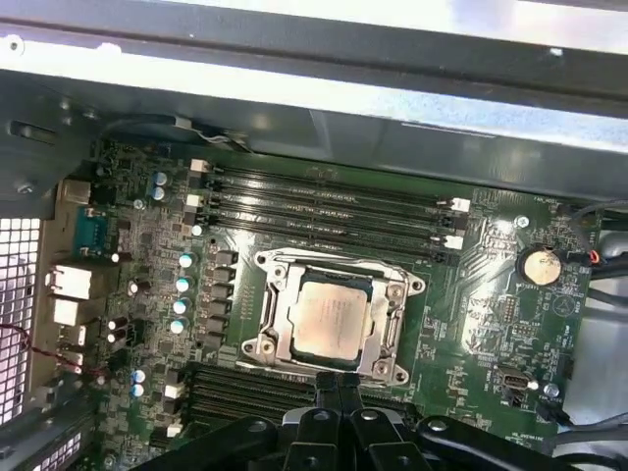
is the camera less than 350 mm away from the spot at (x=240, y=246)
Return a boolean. true
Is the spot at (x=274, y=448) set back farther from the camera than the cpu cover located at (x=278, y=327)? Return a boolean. false
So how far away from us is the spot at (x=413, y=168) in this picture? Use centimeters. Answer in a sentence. The estimated depth of the spot at (x=413, y=168) from the camera is 20.0 cm.
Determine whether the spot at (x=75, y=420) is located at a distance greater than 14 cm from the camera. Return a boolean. true
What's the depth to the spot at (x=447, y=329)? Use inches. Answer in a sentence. Measured from the camera, the spot at (x=447, y=329) is 9.1 in away.
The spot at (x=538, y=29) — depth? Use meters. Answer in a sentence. The spot at (x=538, y=29) appears at a camera distance of 0.075 m.
